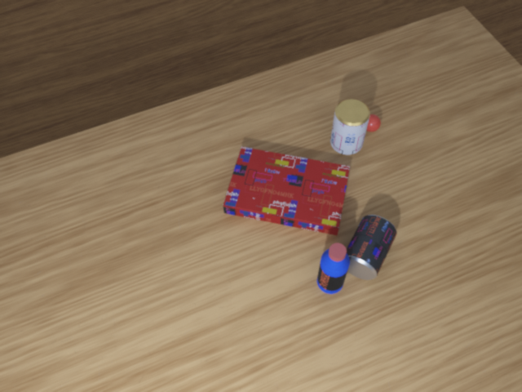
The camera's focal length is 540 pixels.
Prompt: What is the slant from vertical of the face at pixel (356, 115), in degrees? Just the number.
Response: 90

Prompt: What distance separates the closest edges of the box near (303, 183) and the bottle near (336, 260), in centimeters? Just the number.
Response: 8

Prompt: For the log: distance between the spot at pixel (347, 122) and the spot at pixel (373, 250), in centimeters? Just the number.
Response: 28

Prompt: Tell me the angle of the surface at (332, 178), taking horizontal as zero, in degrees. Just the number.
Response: 0

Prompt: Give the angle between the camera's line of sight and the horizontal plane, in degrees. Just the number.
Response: 58

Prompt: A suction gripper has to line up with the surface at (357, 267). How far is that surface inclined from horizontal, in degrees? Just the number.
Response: 90

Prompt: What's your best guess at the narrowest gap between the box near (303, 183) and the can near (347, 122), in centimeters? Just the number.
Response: 5

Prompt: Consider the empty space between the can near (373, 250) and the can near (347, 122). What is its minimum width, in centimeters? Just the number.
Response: 18

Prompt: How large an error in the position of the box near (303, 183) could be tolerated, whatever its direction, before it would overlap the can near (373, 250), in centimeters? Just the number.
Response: 3

